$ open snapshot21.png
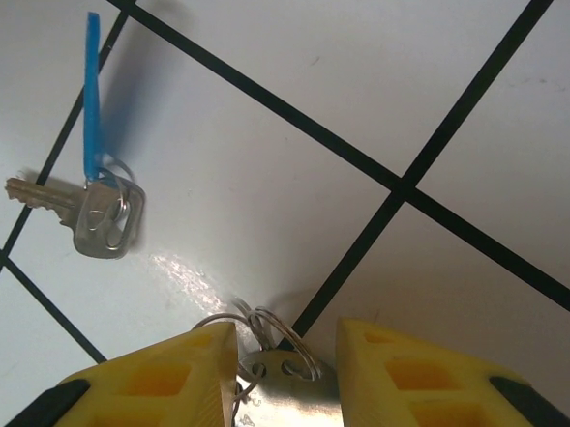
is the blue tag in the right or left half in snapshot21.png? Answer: Left
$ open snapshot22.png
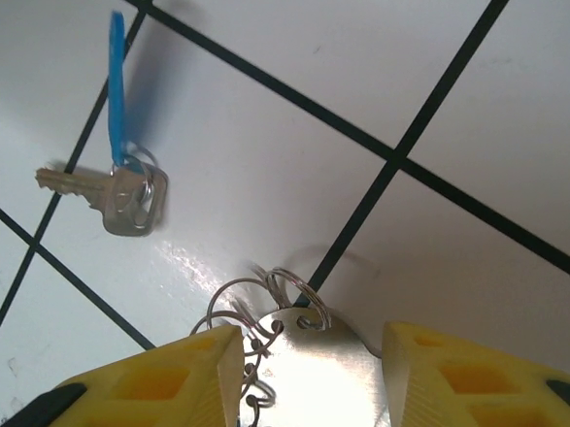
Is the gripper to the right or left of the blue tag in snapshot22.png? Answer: Right
